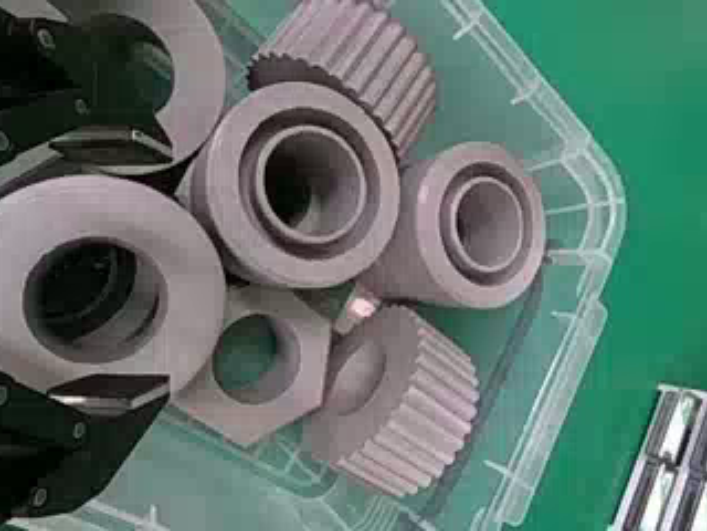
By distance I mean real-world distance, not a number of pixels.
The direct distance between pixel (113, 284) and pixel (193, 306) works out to 5 cm.
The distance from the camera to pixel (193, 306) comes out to 20 cm.
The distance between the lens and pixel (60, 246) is 19 cm.
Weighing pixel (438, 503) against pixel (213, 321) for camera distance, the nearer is pixel (213, 321).
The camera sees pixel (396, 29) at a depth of 25 cm.
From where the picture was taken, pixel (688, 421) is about 46 cm away.
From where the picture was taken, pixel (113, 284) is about 23 cm away.
